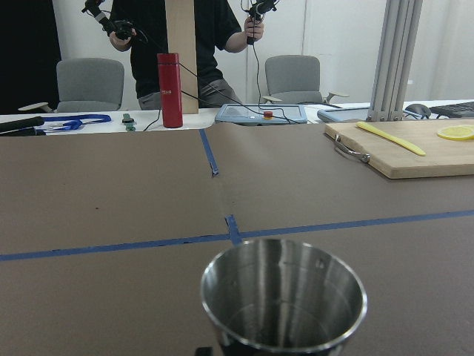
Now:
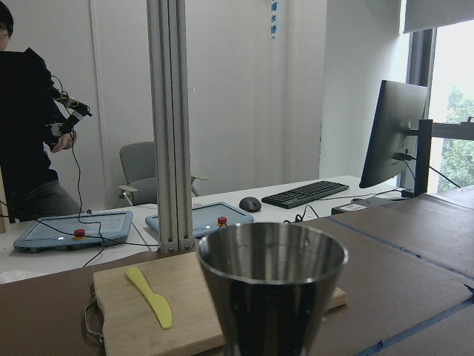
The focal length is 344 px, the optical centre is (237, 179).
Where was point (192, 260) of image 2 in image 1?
[410, 125]
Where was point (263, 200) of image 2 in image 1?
[431, 109]
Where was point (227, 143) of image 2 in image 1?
[368, 62]
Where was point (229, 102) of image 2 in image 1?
[378, 15]
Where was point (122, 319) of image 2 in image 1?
[377, 147]
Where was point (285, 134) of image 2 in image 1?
[440, 53]
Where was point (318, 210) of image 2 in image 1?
out of view
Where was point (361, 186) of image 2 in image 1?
out of view
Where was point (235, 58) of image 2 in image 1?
out of view
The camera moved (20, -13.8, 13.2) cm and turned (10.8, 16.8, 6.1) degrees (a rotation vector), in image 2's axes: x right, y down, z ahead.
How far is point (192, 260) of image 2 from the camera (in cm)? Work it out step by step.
Same point in image 1: (410, 125)
Lens distortion: small
Corrected for the turn = (410, 125) rotated by (-10.8, -16.8, -6.1) degrees = (293, 181)
Disparity in x = 293 - 192 = 101 px
Pixels from centre = 293 - 237 = 56 px
Depth = (focal length * move right - pixels from centre * move ahead) / disparity = (344 * 20 - 56 * 13.2) / 101 = (6880 - 739.2) / 101 = 6140.8 / 101 = 60.8 cm
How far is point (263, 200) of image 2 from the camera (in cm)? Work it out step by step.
Same point in image 1: (431, 109)
Lens distortion: small
Corrected for the turn = (431, 109) rotated by (-10.8, -16.8, -6.1) degrees = (307, 166)
Disparity in x = 307 - 263 = 44 px
Pixels from centre = 307 - 237 = 70 px
Depth = (focal length * move right - pixels from centre * move ahead) / disparity = (344 * 20 - 70 * 13.2) / 44 = (6880 - 924) / 44 = 5956 / 44 = 135.4 cm
